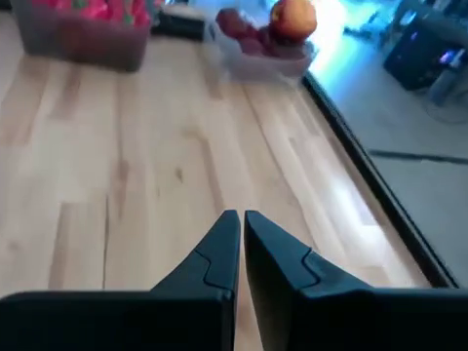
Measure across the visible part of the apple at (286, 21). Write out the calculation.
True size: about 8.1 cm
Edge pixels: (270, 21), (316, 21)
Size in the image = 316 - 270 = 46 px
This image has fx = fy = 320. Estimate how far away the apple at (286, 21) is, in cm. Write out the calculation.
Depth = focal length * true size / size in the image = 320 * 8.1 / 46 = 56.3 cm
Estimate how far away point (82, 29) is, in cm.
45.3
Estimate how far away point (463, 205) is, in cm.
194.3
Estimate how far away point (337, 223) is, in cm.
39.9
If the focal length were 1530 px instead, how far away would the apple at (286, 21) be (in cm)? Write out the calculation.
Depth = focal length * true size / size in the image = 1530 * 8.1 / 46 = 269.4 cm
